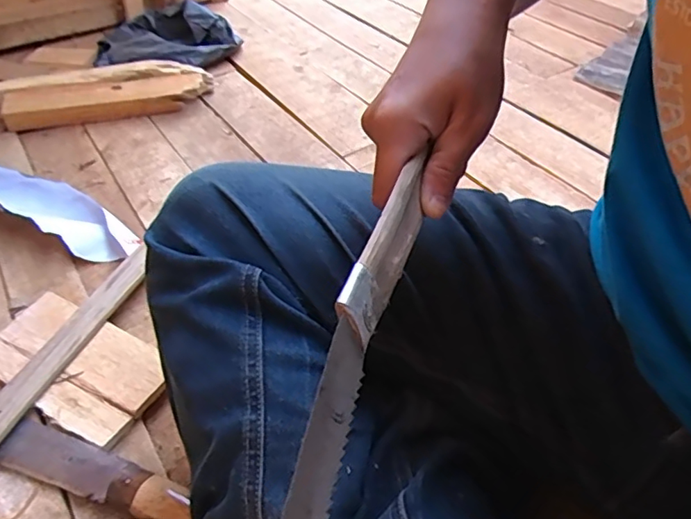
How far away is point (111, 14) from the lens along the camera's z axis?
1.162m

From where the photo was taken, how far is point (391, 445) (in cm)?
32.2

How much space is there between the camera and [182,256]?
0.347 m

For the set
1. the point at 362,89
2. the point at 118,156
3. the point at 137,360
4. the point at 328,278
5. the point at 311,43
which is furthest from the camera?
the point at 311,43

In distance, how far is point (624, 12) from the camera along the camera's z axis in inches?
41.73

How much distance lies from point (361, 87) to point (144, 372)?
0.595 meters

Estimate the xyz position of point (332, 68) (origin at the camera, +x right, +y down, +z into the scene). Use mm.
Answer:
(-22, -330, 955)

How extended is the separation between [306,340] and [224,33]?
829 millimetres

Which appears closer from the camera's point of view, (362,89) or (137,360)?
(137,360)

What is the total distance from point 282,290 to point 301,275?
0.047 ft

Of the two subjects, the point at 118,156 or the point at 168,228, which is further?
the point at 118,156

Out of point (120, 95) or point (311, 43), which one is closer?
point (120, 95)

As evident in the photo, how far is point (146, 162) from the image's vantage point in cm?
76.3

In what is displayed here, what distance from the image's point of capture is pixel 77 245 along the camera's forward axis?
609 mm

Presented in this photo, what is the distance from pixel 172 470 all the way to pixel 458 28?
1.265 ft

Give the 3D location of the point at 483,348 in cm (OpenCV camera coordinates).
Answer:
(8.0, 5.2, 32.2)

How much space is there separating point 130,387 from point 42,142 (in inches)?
20.70

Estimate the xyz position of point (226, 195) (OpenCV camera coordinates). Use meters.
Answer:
(-0.079, -0.042, 0.364)

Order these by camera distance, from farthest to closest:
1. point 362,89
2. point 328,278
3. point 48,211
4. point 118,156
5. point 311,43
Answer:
1. point 311,43
2. point 362,89
3. point 118,156
4. point 48,211
5. point 328,278

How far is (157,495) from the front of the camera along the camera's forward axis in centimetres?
39.7

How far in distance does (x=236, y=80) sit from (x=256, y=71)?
4.3cm

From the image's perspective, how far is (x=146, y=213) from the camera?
689mm

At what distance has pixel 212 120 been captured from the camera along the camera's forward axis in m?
0.849
